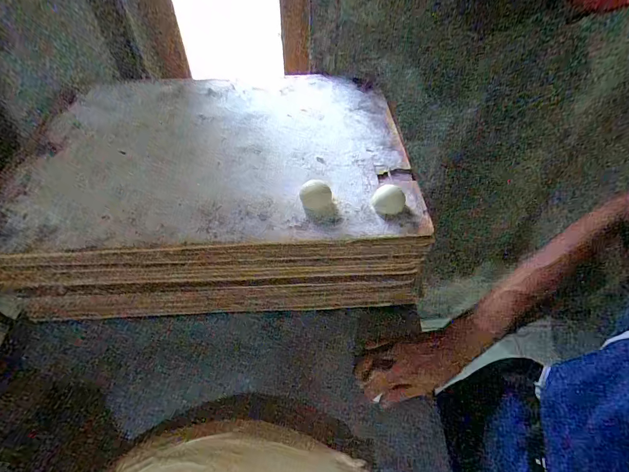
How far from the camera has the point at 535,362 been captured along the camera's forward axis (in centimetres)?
42.6

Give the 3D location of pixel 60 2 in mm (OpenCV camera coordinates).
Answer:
(-480, -441, 660)

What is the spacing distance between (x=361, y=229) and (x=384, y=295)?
0.141 m

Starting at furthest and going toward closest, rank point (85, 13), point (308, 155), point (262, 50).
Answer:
point (262, 50)
point (85, 13)
point (308, 155)

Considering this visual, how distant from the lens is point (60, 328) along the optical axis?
521 mm

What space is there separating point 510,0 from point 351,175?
325 mm

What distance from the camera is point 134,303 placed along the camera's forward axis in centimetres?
53.5

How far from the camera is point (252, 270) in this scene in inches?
19.37

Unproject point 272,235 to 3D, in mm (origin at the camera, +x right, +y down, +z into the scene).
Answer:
(-54, 0, 450)

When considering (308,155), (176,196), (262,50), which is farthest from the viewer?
(262,50)

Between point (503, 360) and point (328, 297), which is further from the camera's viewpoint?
point (328, 297)

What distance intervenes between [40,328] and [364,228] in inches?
19.35

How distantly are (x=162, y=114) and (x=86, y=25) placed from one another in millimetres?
238

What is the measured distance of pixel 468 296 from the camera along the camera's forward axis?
53.1 centimetres

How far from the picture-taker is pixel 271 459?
1.317 feet

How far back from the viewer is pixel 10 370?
475mm

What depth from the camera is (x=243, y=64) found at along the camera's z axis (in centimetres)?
104.4

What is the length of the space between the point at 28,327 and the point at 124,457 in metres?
0.246

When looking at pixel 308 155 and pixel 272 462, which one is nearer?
pixel 272 462

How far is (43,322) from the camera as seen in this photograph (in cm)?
51.3

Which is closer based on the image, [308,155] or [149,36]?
[308,155]

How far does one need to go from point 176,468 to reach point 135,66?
29.34 inches

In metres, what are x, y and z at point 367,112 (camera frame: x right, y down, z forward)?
(0.098, -0.229, 0.647)
